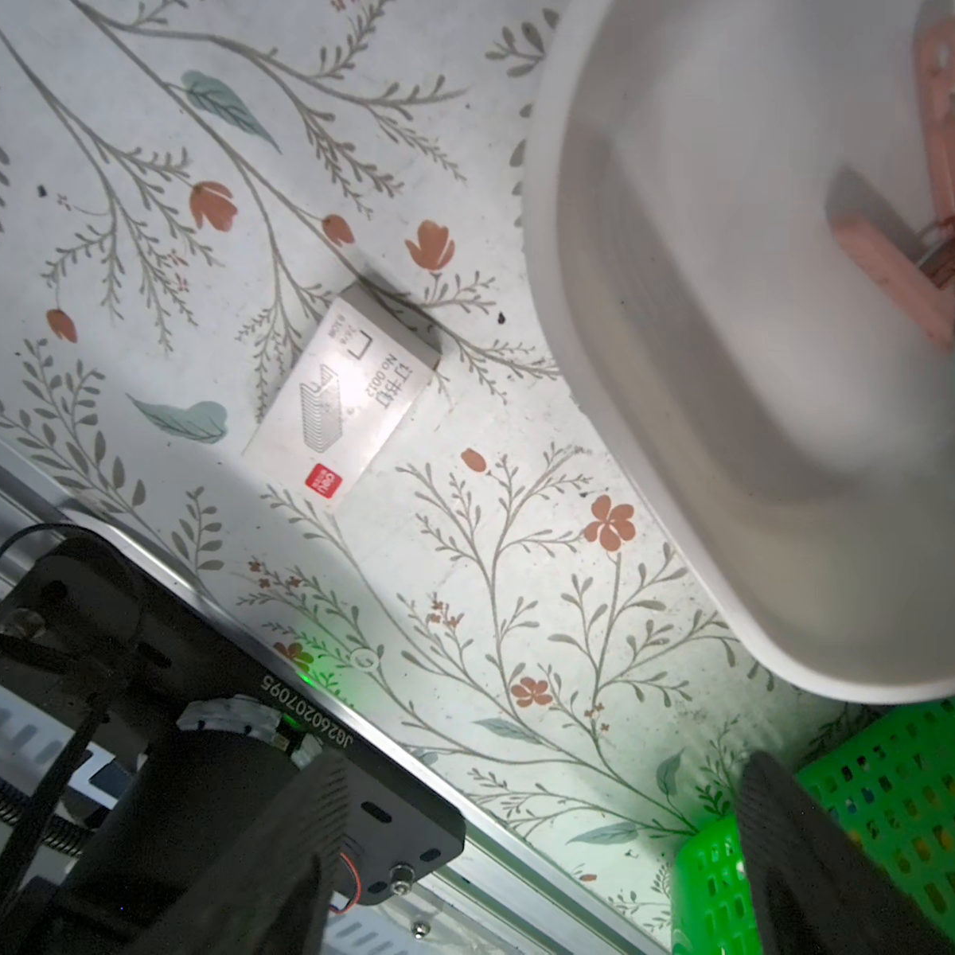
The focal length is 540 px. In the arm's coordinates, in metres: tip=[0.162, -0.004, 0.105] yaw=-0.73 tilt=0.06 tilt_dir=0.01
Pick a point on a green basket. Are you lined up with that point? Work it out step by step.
Green basket: pixel (932, 785)
Spot straight below the gripper: (525, 517)
Error right in the picture ≈ 0.135 m
Error up in the picture ≈ -0.079 m
Picture right, in the arm's axes = (cos(yaw), sin(yaw)) = (cos(-0.73), sin(-0.73)) = (0.745, -0.667)
Picture up, in the arm's axes = (-sin(yaw), cos(yaw)) = (0.667, 0.745)
Move = error right × picture right + error up × picture up = 0.135 × (0.745, -0.667) + (-0.079) × (0.667, 0.745) = (0.048, -0.149) m
Goal = tip + move = (0.162, -0.004) + (0.048, -0.149) = (0.210, -0.153) m
Length of the move = √(0.048² + (-0.149)²) = 0.157 m
Lined up (within 0.02 m)? 0.157 ≥ 0.02, so no
